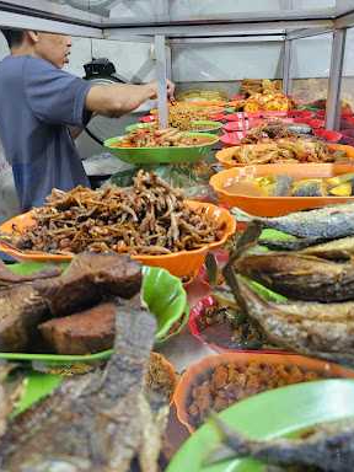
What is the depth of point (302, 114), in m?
1.394
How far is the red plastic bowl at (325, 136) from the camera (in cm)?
104.3
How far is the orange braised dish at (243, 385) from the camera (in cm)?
40.0
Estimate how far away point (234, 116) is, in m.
1.395
